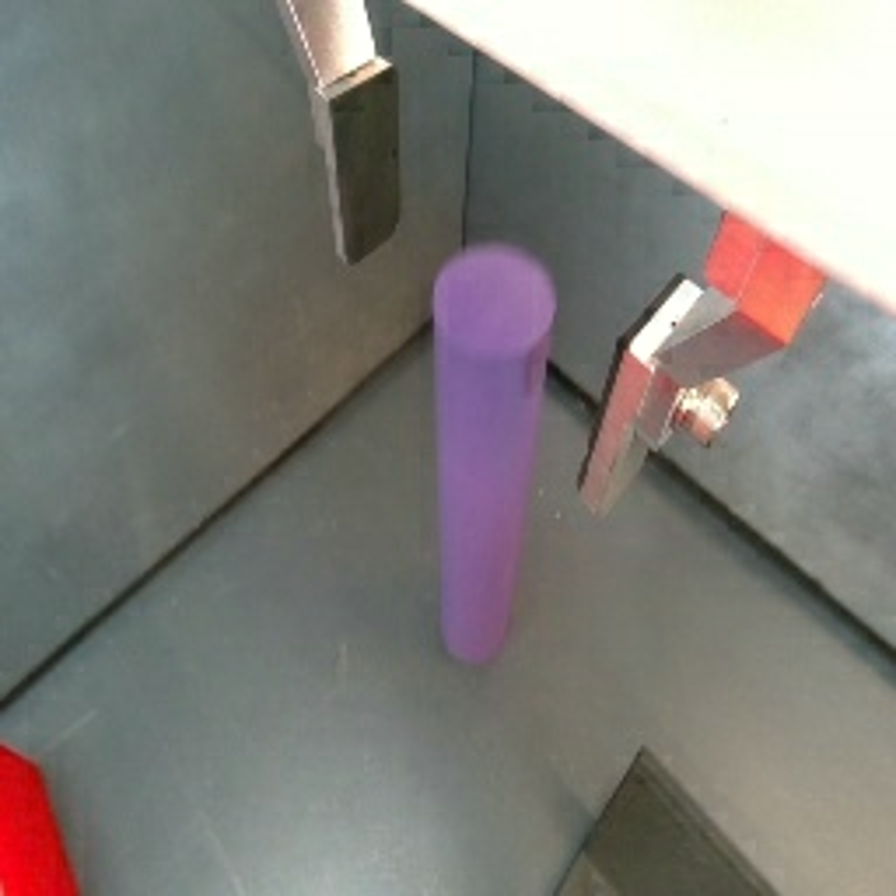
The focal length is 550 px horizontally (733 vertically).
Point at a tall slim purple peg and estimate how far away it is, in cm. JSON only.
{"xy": [491, 309], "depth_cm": 14.3}
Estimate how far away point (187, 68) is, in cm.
27.3
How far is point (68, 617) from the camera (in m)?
0.250
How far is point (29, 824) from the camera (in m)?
0.205
